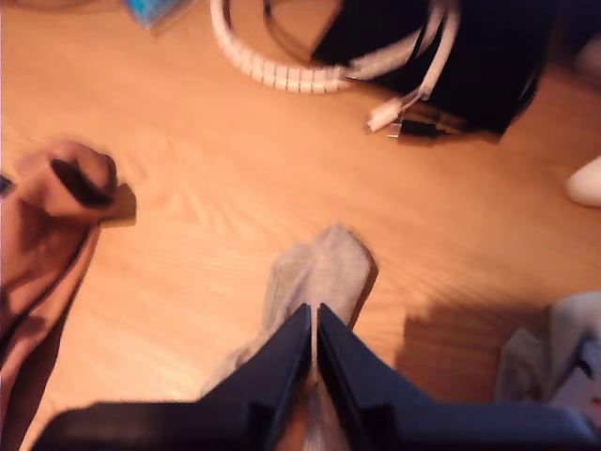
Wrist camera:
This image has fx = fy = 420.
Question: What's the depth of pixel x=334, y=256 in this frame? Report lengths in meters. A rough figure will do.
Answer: Around 0.30 m

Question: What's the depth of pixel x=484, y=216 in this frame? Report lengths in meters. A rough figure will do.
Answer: Around 0.33 m

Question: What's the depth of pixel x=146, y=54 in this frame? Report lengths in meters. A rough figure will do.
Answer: Around 0.40 m

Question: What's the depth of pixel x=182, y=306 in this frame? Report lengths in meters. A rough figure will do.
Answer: Around 0.31 m

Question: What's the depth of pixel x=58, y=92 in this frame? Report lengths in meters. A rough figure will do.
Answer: Around 0.39 m

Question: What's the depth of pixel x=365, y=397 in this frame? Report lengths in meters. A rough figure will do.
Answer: Around 0.08 m

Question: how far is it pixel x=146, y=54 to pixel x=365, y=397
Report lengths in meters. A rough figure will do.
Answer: Around 0.41 m

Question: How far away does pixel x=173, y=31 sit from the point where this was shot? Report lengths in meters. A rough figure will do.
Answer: Around 0.41 m

